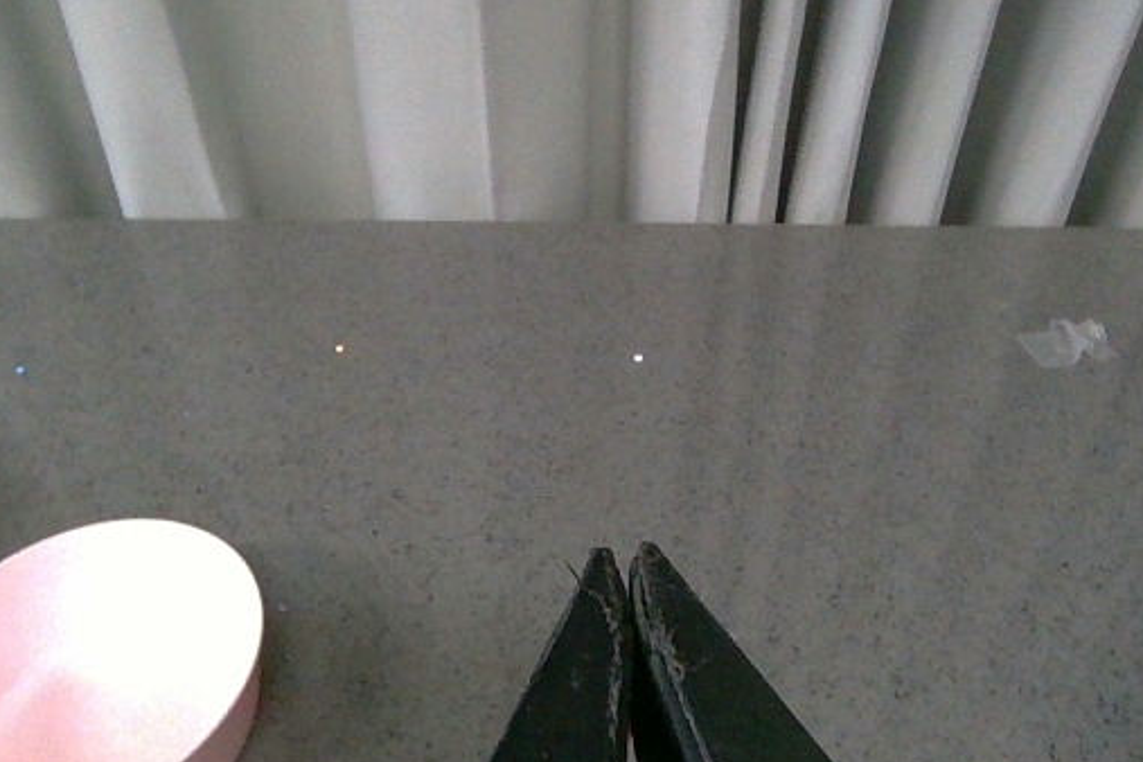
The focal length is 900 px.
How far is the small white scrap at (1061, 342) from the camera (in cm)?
54.2
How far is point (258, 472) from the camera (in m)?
0.44
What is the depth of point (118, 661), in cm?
34.7
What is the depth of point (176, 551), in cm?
34.6
